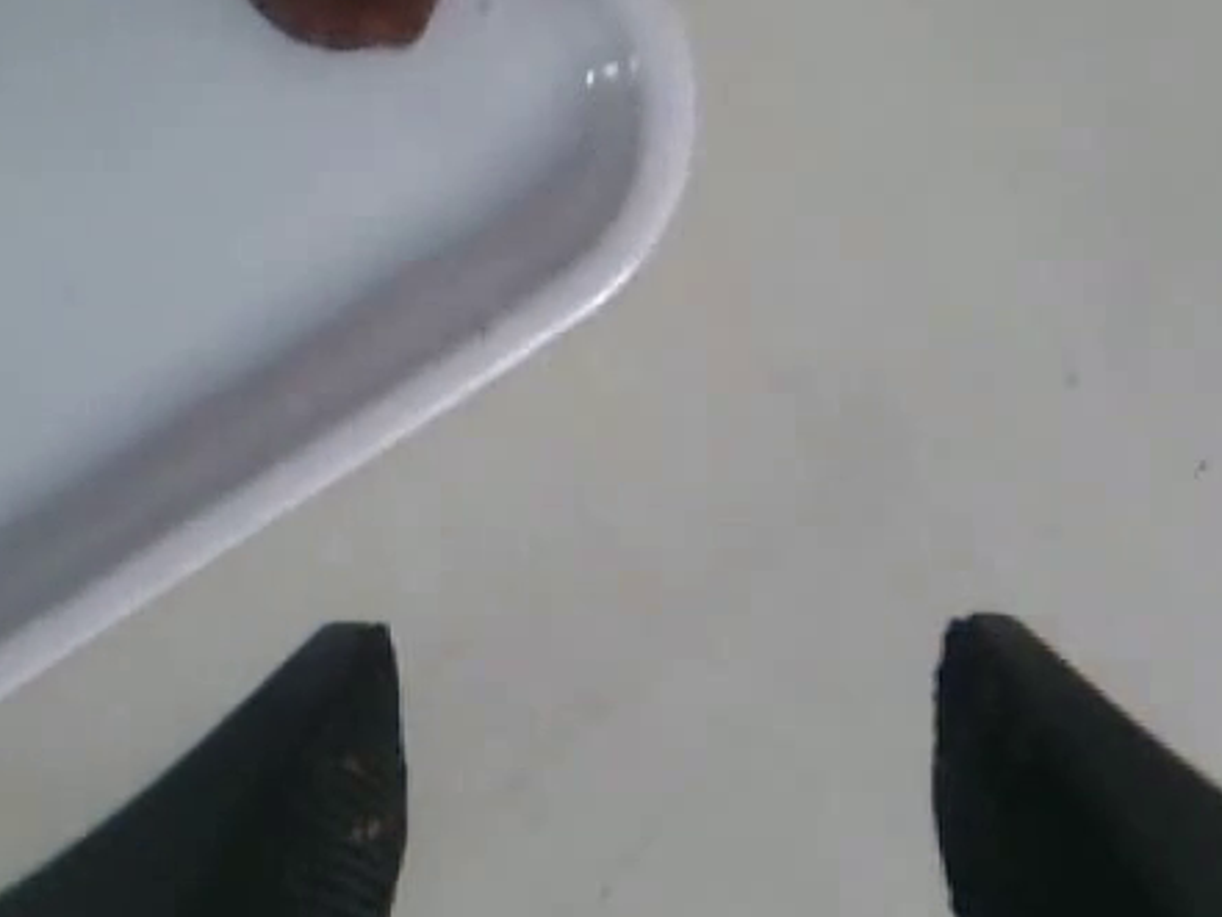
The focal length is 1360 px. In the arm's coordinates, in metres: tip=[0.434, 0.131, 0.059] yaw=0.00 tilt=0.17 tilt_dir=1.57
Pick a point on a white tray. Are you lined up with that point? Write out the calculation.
White tray: at (137, 261)
Where the gripper would land: (660, 475)
Offset right in the image ≈ -0.072 m
Offset up in the image ≈ 0.028 m
Image right, in the arm's axes = (cos(yaw), sin(yaw)) = (cos(0.00), sin(0.00)) = (1.000, 0.000)
Image up, in the arm's axes = (-sin(yaw), cos(yaw)) = (0.000, 1.000)
Move = offset right × image right + offset up × image up = -0.072 × (1.000, 0.000) + 0.028 × (0.000, 1.000) = (-0.072, 0.028) m
New position = tip + move = (0.434, 0.131) + (-0.072, 0.028) = (0.362, 0.159) m
Distance to move = √((-0.072)² + 0.028²) = 0.077 m
Lined up (within 0.02 m)? 0.077 ≥ 0.02, so no
